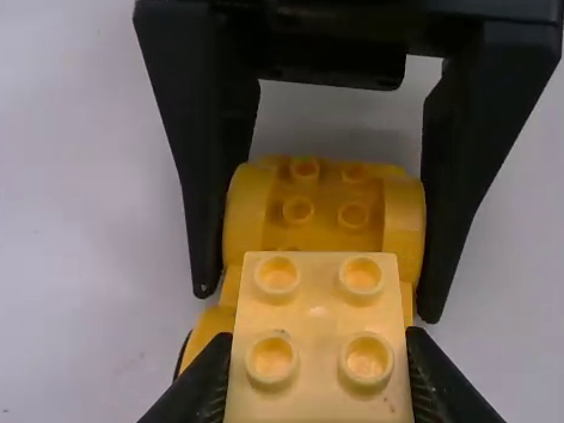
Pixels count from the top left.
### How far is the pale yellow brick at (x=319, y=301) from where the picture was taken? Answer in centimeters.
Roughly 9.2 centimeters from the viewpoint.

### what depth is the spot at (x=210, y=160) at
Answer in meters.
Somewhere near 0.119 meters.

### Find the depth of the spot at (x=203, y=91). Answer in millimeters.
111 millimeters, roughly.

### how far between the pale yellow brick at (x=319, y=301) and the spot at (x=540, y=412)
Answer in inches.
I'd say 3.2 inches.

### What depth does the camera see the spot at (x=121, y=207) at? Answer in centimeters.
That's 16.9 centimeters.

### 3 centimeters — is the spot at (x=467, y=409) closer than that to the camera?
no

